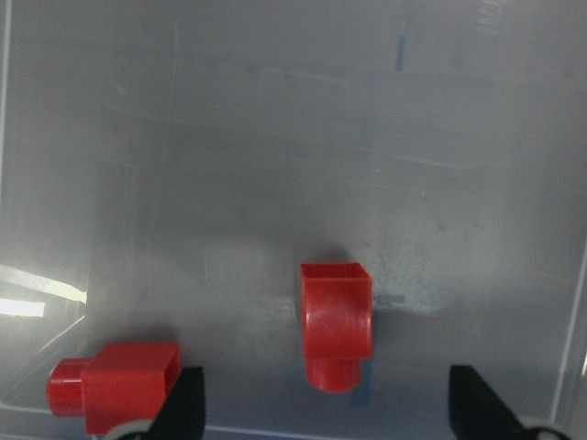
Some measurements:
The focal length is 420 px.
What planar move lines the claw up with the red block seen at (336,334), no forward motion? Measure in centimeters. Just the number. Count left and up as positive.
[-0.5, 0.5]
What's the along-axis gap between the gripper tips and the red block seen at (336,334)? Measure in centimeters. Just the number.
2.8
